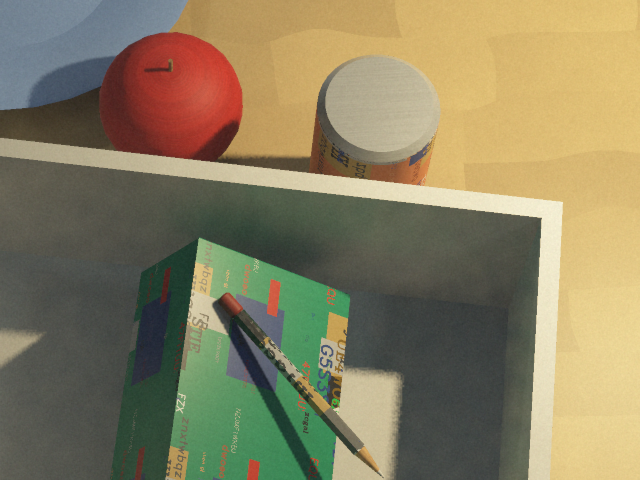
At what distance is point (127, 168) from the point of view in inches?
39.77

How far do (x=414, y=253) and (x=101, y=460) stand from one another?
0.205 metres

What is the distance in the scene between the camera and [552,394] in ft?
3.181

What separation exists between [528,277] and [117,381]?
23.6 cm

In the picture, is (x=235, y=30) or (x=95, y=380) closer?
(x=95, y=380)

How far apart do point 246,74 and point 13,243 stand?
0.181m

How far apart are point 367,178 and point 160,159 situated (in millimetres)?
112

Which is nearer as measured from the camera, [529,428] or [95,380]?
[529,428]

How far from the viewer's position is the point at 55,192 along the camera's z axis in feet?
3.414

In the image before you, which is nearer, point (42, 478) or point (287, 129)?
point (42, 478)

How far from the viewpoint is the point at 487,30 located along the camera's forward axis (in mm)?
1202

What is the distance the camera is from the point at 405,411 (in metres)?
1.086

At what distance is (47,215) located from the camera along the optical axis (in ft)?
3.500

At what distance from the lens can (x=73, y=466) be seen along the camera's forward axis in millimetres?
1060

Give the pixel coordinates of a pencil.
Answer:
(297,380)

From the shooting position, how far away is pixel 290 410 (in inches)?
39.78

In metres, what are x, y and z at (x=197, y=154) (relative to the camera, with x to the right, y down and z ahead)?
(-0.069, -0.048, 1.099)

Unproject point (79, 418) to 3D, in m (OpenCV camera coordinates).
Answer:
(-0.133, 0.098, 1.073)
